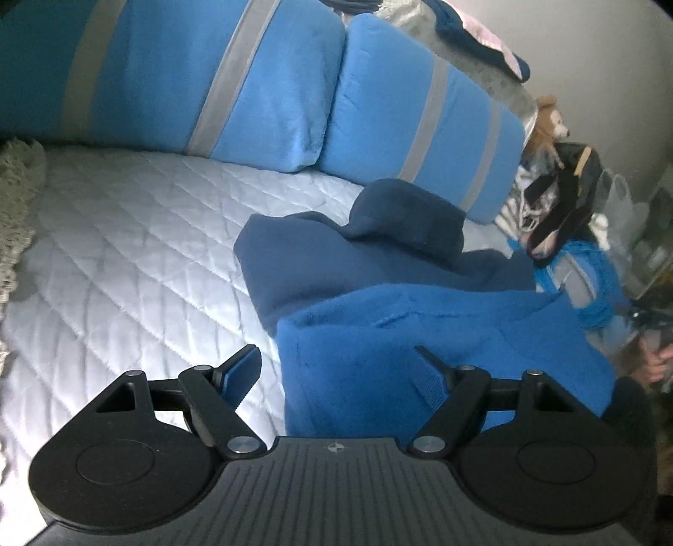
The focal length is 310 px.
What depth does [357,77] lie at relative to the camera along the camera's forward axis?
0.441 meters

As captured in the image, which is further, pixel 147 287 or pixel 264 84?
pixel 264 84

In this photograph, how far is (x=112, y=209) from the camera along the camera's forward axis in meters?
0.259

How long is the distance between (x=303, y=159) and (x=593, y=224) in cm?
86.4

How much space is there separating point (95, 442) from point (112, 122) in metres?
0.394

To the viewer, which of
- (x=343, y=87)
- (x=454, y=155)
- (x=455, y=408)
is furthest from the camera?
(x=454, y=155)

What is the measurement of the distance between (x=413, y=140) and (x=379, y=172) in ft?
0.309

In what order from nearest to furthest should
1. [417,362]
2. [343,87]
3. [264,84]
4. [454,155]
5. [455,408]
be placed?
[455,408], [417,362], [264,84], [343,87], [454,155]

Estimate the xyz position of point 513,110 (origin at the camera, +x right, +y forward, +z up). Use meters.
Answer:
(0.549, 0.768, 0.550)

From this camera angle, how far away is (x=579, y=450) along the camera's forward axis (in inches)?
1.85

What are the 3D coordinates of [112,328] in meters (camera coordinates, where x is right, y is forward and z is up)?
(-0.169, 0.188, -0.033)

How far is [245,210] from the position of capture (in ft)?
1.196

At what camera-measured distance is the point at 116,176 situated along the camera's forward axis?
289 millimetres

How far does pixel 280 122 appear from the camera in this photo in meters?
0.402

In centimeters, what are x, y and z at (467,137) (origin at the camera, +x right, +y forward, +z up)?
(28.4, 59.9, 32.4)

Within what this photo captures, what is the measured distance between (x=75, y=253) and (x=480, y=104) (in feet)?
2.544

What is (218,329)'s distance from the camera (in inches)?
9.39

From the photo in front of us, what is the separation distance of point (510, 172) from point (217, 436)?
0.902m

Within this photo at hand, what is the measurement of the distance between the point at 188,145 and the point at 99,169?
0.419 feet

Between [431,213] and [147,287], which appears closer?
[147,287]

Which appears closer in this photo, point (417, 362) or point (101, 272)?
point (417, 362)

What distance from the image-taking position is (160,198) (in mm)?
306

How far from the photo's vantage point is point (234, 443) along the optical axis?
6.0 centimetres
